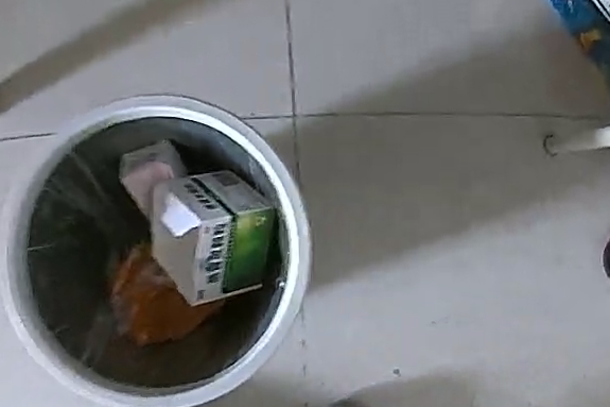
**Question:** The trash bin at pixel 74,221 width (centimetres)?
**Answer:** About 24.1 centimetres, judging by the image.

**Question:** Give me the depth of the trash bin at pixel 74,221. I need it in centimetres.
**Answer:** The depth is 59.0 centimetres.

